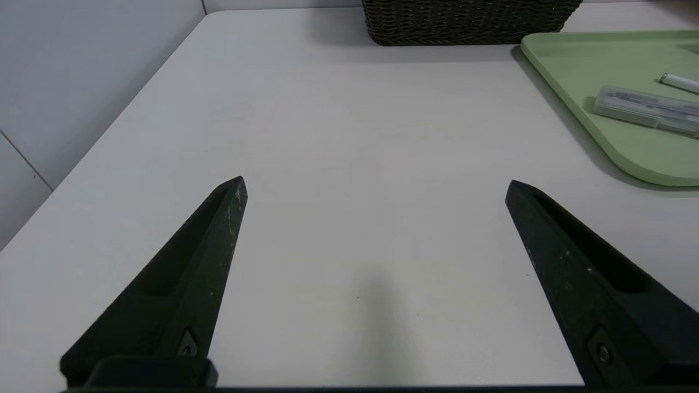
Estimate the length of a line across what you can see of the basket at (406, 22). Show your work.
Actual size ≈ 23.6 cm
Opposite edges: (366, 22), (564, 22)
Size in pixels = 564 - 366 = 198 px
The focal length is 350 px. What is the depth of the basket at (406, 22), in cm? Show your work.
Distance = focal length · actual size / size in pixels = 350 · 23.6 / 198 = 41.7 cm
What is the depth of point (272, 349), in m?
0.176
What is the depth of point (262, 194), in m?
0.256
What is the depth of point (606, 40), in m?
0.423
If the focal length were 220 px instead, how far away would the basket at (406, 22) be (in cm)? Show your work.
Distance = focal length · actual size / size in pixels = 220 · 23.6 / 198 = 26.2 cm
